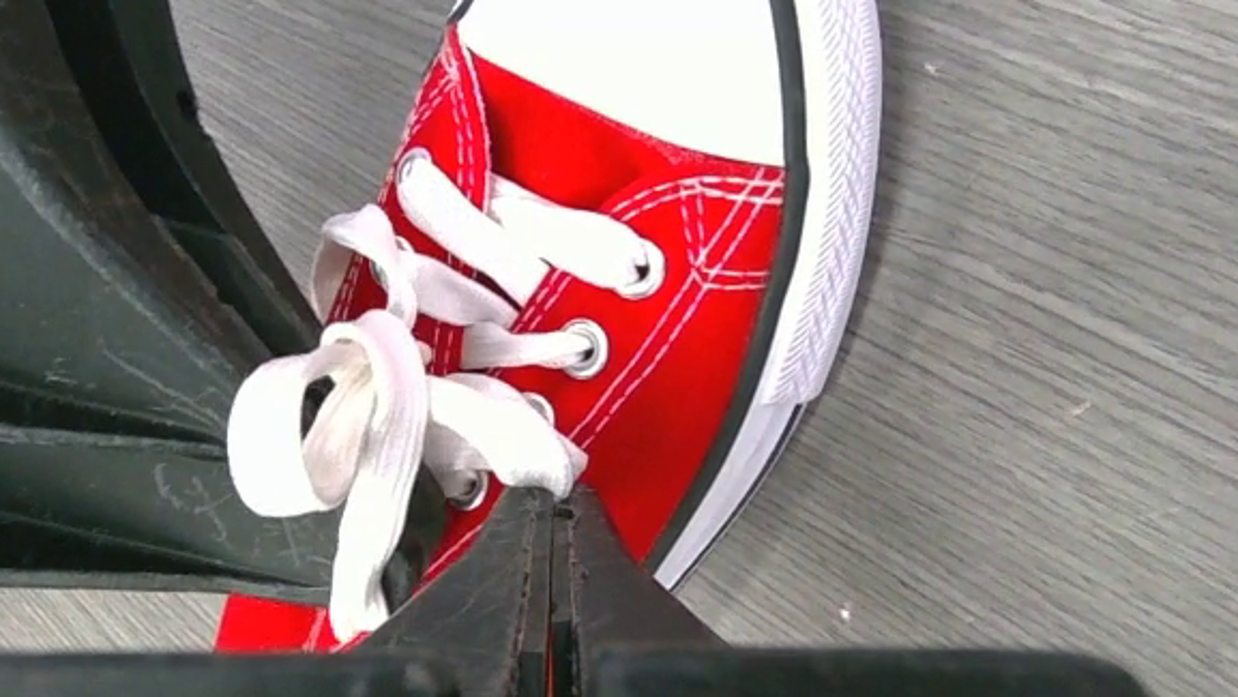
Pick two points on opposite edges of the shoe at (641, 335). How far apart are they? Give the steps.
Real size ≈ 8.6 cm
Endpoints: (384, 184), (793, 424)
Size in the image = √((793 − 384)² + (424 − 184)²) = 474 px
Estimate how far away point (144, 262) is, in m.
0.119
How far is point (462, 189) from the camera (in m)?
0.163
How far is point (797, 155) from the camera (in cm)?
14.4
